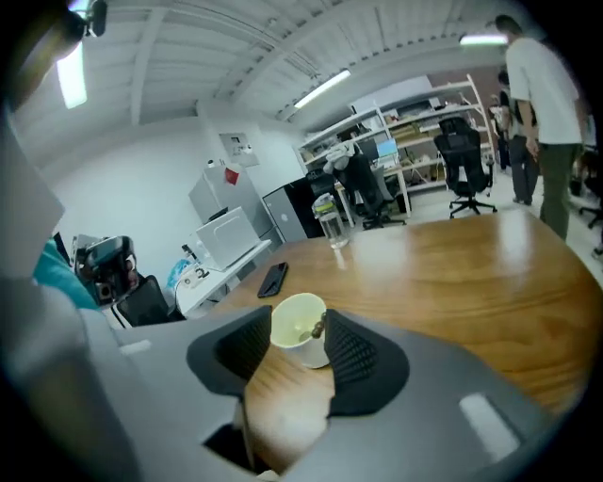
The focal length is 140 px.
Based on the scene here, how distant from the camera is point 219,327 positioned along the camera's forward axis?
0.206 ft

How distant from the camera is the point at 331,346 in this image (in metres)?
0.091

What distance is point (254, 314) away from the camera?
0.084 metres
